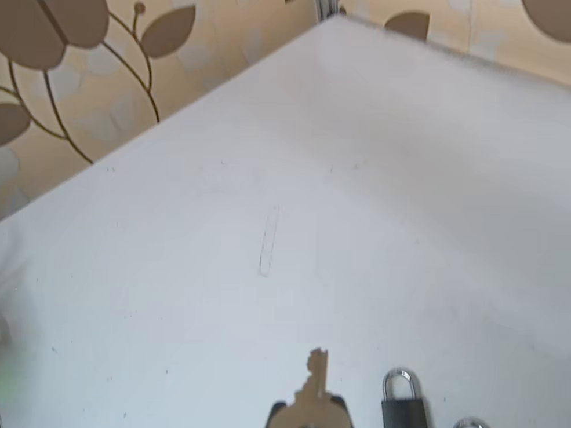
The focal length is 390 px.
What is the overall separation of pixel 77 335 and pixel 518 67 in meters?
0.662

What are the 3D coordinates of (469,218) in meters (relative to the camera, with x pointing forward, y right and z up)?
(0.398, 0.195, -0.004)

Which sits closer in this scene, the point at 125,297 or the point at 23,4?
the point at 125,297

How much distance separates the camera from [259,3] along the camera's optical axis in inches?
28.66

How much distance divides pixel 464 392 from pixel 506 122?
0.327 meters

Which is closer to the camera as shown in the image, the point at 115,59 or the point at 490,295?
the point at 490,295

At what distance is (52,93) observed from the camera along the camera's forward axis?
23.42 inches

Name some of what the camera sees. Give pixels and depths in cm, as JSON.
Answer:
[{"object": "key", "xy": [310, 418], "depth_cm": 8.5}]

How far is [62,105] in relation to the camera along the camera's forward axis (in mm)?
611

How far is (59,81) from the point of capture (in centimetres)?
59.2

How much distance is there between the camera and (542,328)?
0.318m

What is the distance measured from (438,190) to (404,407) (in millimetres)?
226

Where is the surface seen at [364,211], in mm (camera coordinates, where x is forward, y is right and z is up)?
(434, 91, 3)

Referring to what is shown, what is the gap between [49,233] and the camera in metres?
0.527

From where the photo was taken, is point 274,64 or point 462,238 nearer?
point 462,238

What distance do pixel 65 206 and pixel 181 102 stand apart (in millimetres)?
275

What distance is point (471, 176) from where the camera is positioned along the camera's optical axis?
432mm

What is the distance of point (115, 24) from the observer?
1.967 feet
